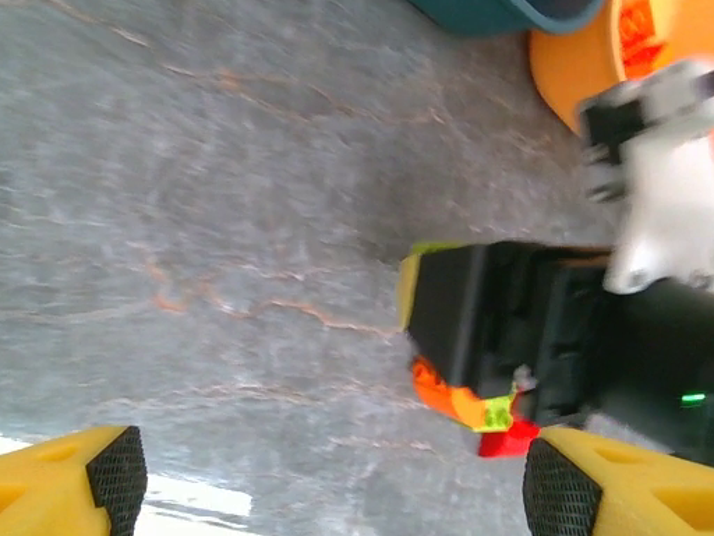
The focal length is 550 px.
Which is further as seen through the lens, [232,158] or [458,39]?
[458,39]

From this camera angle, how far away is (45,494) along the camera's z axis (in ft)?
0.213

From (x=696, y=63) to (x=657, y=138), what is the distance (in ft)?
0.082

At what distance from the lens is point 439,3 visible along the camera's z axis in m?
0.274

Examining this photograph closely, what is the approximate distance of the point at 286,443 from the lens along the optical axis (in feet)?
0.905

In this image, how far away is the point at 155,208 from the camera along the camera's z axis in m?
0.225

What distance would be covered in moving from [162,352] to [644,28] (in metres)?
0.379

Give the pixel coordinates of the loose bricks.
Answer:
(467, 405)

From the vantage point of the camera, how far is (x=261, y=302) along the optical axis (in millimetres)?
259

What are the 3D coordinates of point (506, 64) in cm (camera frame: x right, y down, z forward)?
(9.4, -12.7, 34.4)

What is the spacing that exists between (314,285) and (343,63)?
0.113m

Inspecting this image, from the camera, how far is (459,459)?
35.4cm

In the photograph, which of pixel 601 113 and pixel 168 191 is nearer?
pixel 601 113

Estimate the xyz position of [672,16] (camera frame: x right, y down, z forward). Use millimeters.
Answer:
(251, -200, 440)

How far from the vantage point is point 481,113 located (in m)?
0.335

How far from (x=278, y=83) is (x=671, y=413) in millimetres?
203

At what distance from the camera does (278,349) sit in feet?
0.877

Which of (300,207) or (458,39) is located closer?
(300,207)
